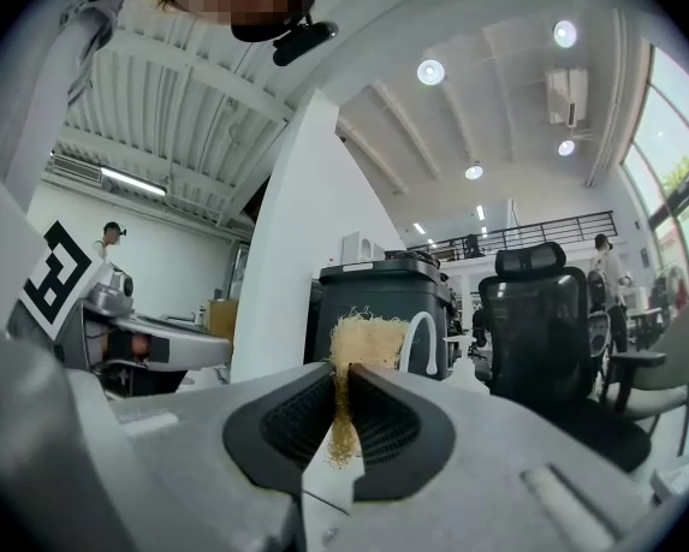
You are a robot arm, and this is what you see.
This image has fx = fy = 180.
Along the camera's viewing axis, the scrubber at (358, 346) is 12 cm out.
The estimated depth of the point at (422, 158) from the camera is 455 cm.
The range from the camera to the point at (348, 183) is 257 cm.
Judging by eye, the point at (500, 302) is 68 cm from the camera.
